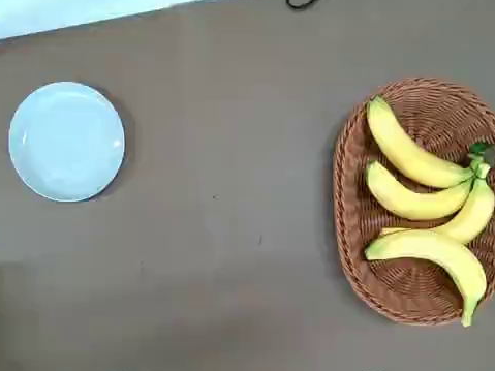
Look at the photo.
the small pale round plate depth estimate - 636 millimeters
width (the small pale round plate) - 186 millimeters
